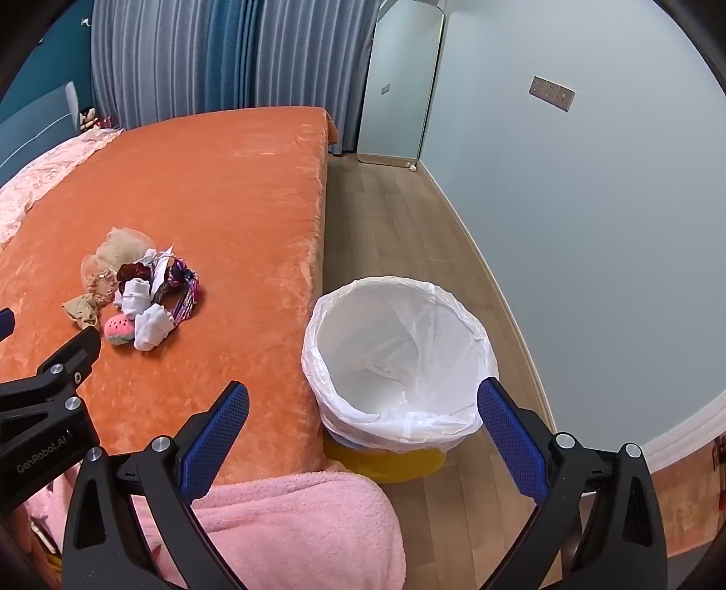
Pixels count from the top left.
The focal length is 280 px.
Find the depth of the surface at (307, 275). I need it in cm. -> 46.6 cm
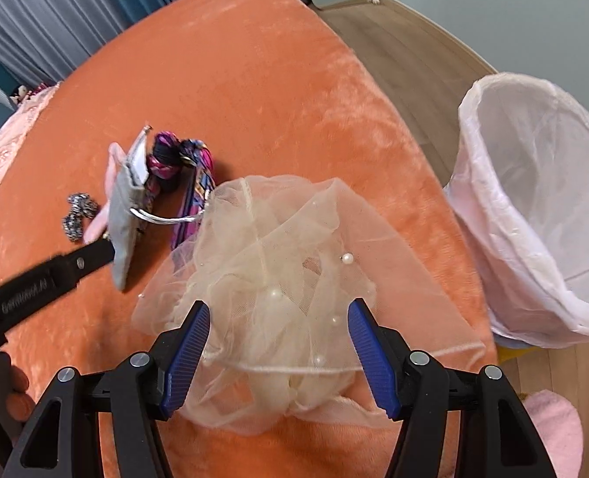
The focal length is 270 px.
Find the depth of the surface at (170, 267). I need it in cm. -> 18.6 cm
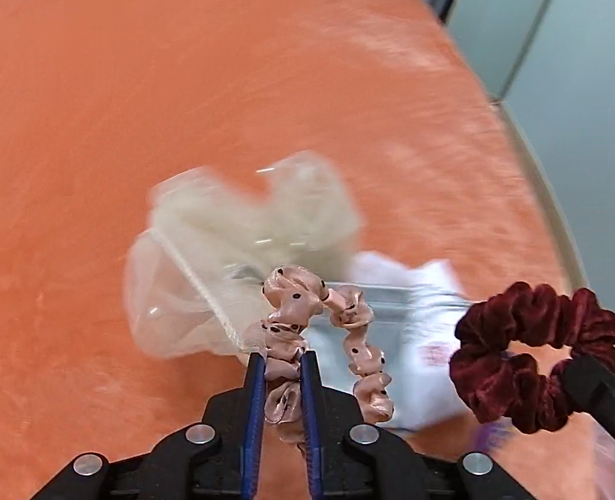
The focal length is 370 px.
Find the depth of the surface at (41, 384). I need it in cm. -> 17.7 cm
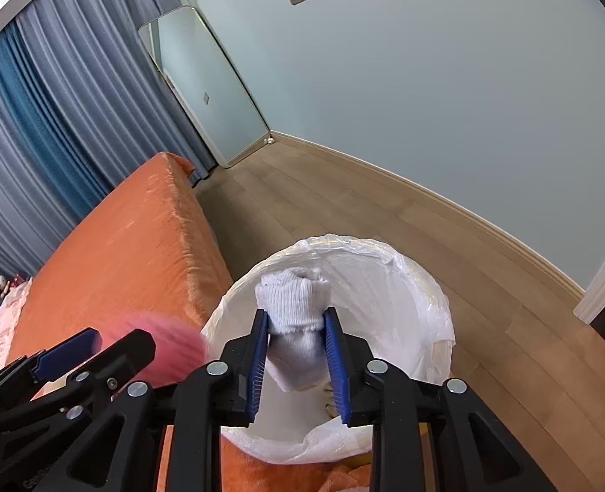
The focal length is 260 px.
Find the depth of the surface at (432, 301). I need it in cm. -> 22.5 cm
